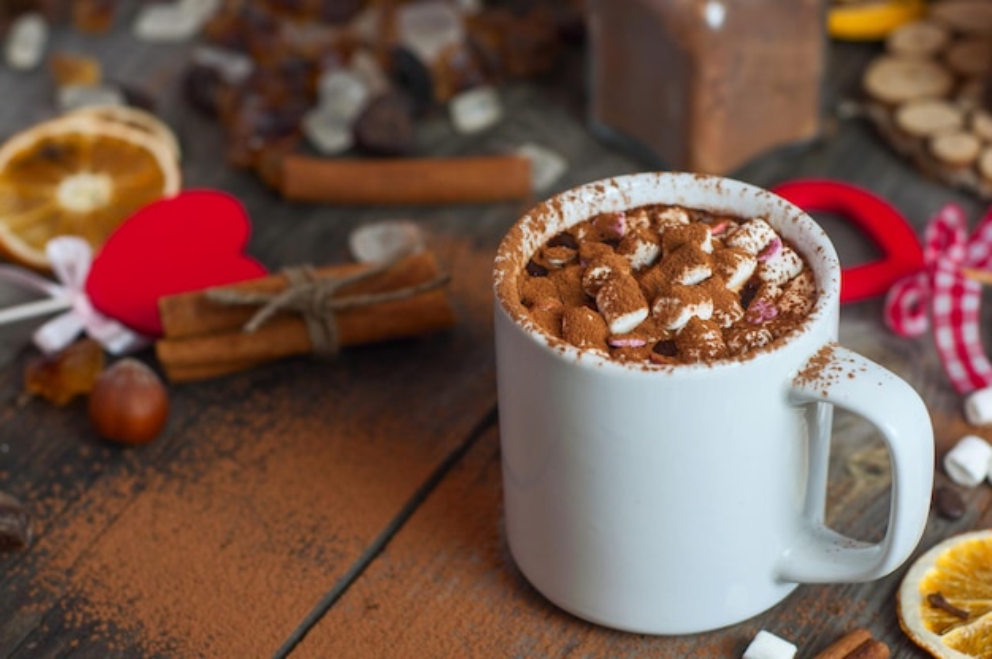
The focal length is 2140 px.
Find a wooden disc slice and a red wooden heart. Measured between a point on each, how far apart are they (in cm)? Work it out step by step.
Wooden disc slice: pixel (905, 79), depth ≈ 69.1 cm
Red wooden heart: pixel (170, 255), depth ≈ 62.7 cm
Difference across the image ≈ 23.5 cm
Depth difference = 69.1 − 62.7 = 6.4 cm
Distance = √(difference across the image² + depth difference²) = √(23.5² + 6.4²) = 24.4 cm
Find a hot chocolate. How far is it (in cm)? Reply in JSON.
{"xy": [667, 284], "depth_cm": 51.0}
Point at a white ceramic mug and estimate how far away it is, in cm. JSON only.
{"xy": [691, 445], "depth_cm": 49.6}
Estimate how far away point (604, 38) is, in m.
0.673
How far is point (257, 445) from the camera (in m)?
0.595
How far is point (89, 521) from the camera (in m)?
0.576
